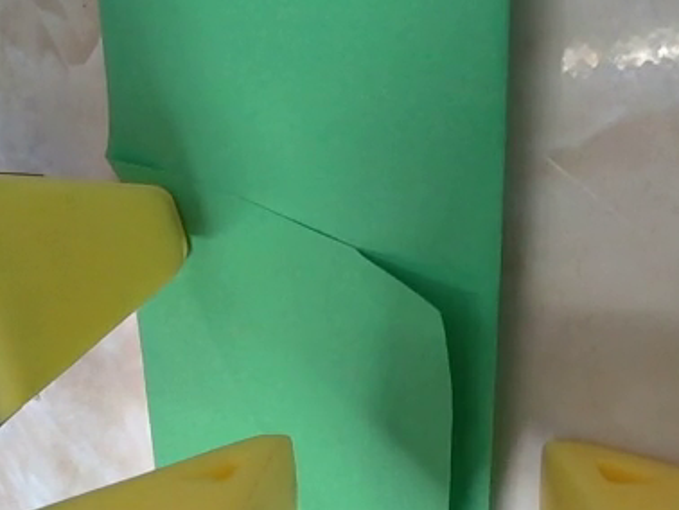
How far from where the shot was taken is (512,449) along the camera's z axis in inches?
3.78

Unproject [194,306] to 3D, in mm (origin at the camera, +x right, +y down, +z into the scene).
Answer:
(-27, 10, 140)

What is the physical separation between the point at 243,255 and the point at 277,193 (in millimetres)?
16

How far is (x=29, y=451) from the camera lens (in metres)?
0.232

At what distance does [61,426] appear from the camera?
208 millimetres

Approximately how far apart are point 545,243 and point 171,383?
9.8 cm

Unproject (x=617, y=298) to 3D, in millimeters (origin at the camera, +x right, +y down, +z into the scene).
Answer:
(32, 5, 79)

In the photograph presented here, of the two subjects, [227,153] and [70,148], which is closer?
[227,153]

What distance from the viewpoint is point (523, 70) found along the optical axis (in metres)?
0.079

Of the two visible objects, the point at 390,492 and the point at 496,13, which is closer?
the point at 496,13

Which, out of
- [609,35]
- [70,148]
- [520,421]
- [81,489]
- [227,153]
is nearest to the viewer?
[609,35]

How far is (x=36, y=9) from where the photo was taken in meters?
0.154

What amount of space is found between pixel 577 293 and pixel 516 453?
0.026 m

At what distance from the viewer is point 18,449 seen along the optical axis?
0.783ft

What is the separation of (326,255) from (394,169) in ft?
0.067

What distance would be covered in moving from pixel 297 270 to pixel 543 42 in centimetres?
5.5

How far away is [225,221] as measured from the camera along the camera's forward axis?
124 mm

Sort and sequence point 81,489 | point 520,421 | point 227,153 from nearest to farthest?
point 520,421
point 227,153
point 81,489

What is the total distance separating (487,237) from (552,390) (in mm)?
21

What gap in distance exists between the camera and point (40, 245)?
10.2cm

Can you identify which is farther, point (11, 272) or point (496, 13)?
point (11, 272)

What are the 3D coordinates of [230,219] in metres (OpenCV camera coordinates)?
(-0.018, -0.006, 0.123)

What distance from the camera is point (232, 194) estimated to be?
0.394 feet
